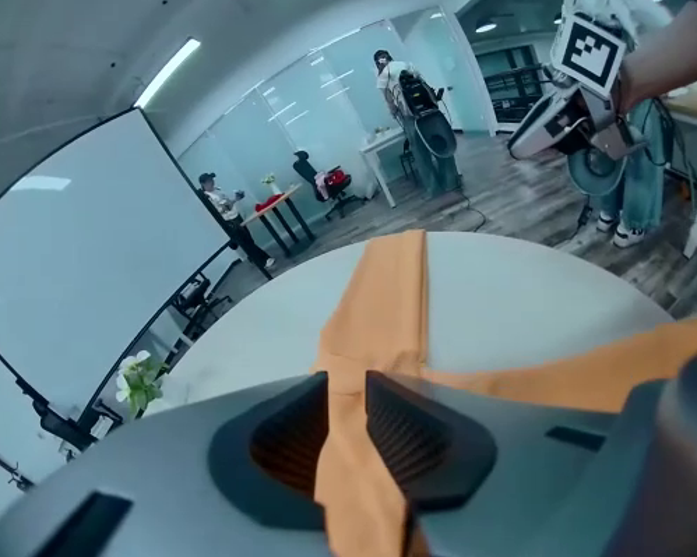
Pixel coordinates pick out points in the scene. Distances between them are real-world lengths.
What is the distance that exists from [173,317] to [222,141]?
2864mm

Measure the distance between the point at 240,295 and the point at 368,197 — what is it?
93.25 inches

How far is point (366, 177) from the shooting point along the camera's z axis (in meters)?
3.171

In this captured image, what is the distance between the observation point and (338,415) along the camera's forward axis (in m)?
0.194

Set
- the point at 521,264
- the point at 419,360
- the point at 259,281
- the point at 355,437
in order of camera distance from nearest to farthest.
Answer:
the point at 355,437, the point at 419,360, the point at 521,264, the point at 259,281

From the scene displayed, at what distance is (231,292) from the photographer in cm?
301.4

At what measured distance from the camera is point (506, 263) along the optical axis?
0.239 meters

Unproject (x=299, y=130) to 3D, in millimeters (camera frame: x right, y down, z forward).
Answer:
(-737, -2260, 2728)

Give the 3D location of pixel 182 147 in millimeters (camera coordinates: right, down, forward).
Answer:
(-2908, -2287, 2682)

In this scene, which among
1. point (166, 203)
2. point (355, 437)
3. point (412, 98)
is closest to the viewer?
point (355, 437)

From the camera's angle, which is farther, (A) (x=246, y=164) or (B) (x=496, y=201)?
(A) (x=246, y=164)

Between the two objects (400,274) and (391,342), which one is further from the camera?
(400,274)

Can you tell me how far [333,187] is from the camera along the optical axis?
2.849 meters

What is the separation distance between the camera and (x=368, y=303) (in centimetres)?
31.0

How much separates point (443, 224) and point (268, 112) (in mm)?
3011

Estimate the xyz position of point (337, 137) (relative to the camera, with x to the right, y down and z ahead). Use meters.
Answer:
(-0.160, -2.154, 2.812)

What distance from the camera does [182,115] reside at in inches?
92.95

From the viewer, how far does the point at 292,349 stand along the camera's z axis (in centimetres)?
32.3

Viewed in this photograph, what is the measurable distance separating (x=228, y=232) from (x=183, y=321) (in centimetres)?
247.3

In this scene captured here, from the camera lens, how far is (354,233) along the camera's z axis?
7.884 ft

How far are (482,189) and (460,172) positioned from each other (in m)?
0.661

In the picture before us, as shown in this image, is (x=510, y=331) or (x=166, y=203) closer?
(x=510, y=331)

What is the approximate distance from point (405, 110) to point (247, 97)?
249.6 cm
